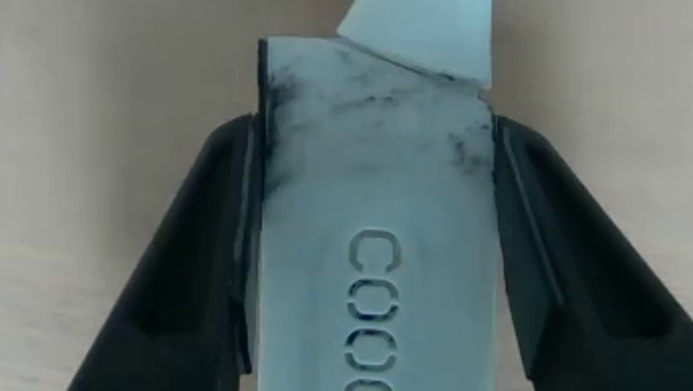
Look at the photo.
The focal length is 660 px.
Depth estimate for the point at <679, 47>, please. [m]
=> Looks like 0.195 metres.
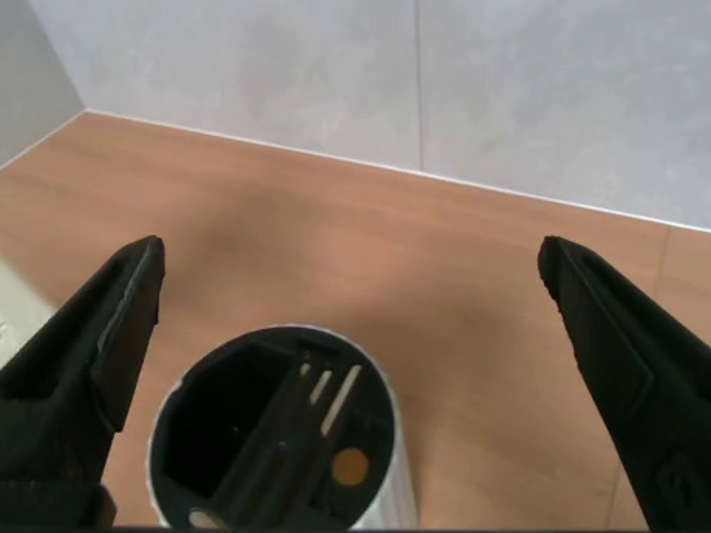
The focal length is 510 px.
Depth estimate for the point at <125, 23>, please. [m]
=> Looks like 0.875 metres.
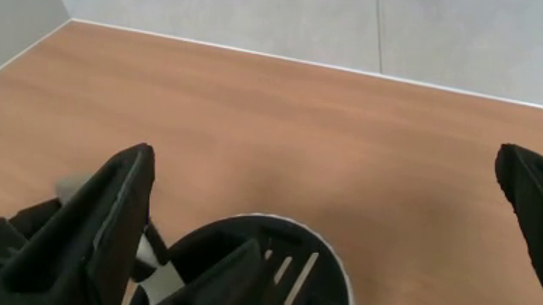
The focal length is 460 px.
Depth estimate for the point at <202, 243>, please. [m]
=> Looks like 0.345 metres.
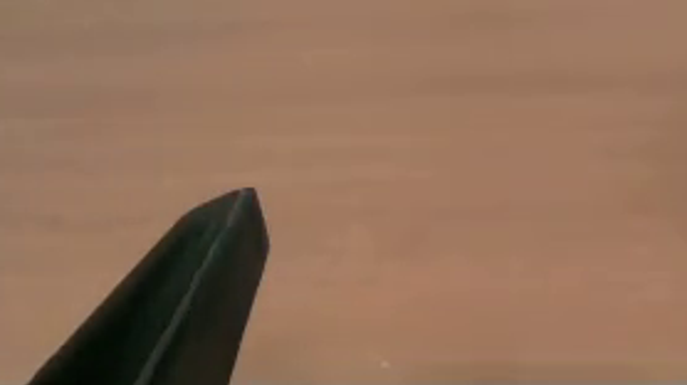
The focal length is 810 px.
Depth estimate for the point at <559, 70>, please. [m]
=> Looks like 0.602 metres.
